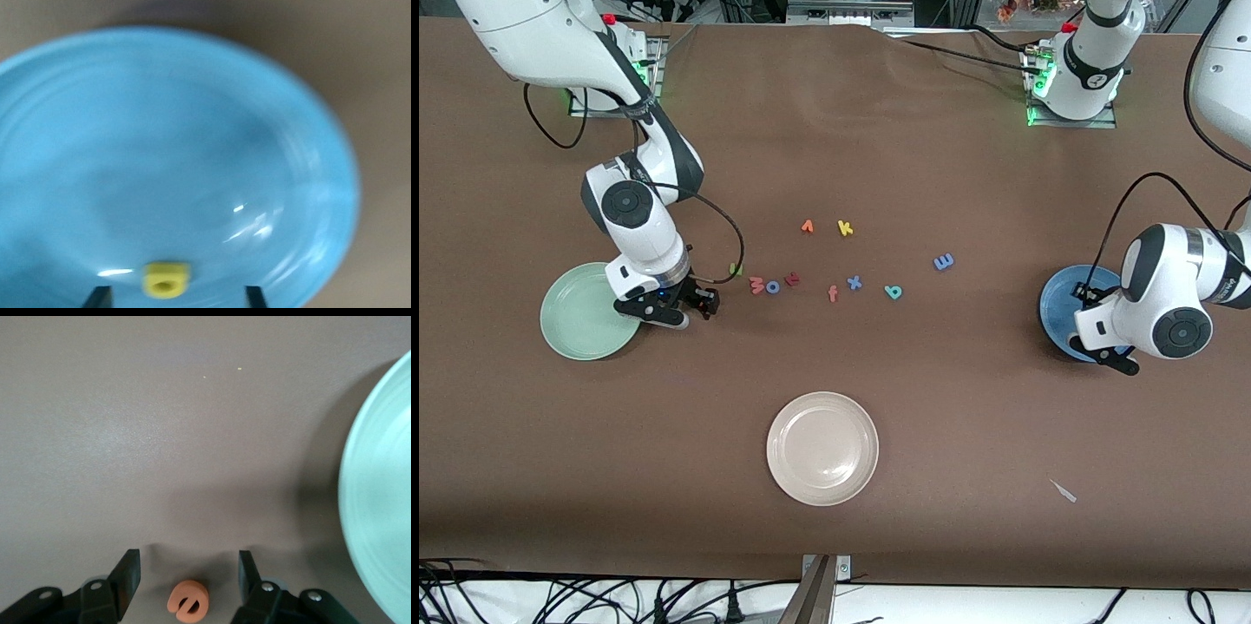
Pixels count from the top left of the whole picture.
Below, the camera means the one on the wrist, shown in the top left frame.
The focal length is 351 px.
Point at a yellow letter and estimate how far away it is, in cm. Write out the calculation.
Location: (166, 279)
Edges: (141, 280), (189, 280)
Size in pixels = 189 - 141 = 48 px
Actual size: about 2.8 cm
Distance = focal length * actual size / size in pixels = 351 * 2.8 / 48 = 20.5 cm
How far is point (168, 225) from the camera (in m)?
0.19
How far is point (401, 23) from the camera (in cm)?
15.0
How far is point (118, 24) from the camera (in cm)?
14.0
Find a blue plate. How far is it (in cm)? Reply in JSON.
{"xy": [45, 131], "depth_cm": 15.2}
